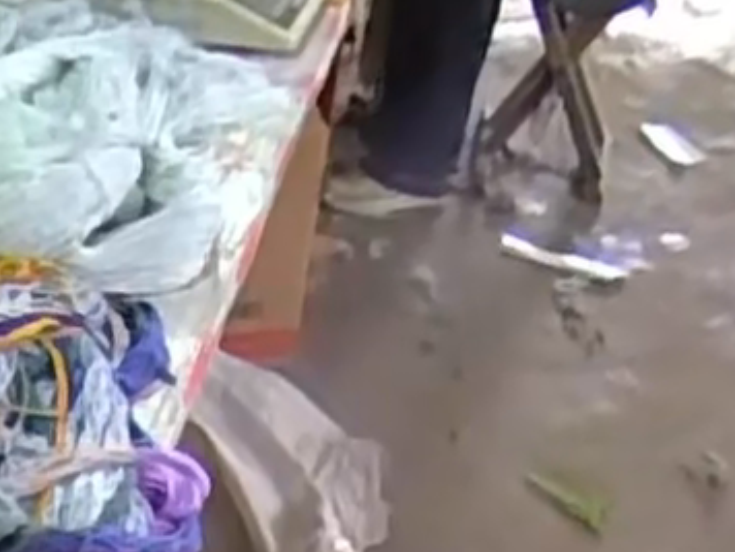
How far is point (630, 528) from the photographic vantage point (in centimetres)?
197.4

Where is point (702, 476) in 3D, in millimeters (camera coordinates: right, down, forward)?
(469, 290, 2124)

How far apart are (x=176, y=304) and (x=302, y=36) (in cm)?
59.0

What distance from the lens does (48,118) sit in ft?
3.365

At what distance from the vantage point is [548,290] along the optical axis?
8.648ft

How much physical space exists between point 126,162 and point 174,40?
1.344ft

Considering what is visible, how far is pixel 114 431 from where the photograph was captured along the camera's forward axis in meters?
0.698

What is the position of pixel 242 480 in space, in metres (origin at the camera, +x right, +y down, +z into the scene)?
(-0.118, 0.195, 1.331)

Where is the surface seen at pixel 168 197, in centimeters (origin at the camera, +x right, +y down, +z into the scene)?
(-14.3, -5.7, 100.4)

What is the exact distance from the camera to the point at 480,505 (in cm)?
194.2

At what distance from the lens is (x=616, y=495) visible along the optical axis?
2042 millimetres

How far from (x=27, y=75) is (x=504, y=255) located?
5.475 feet

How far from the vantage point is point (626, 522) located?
1990 millimetres

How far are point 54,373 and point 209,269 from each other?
0.262 metres

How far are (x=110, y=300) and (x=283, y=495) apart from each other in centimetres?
52.7

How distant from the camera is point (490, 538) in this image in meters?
1.877

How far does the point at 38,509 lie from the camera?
0.592 meters

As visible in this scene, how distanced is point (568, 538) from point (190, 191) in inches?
43.13
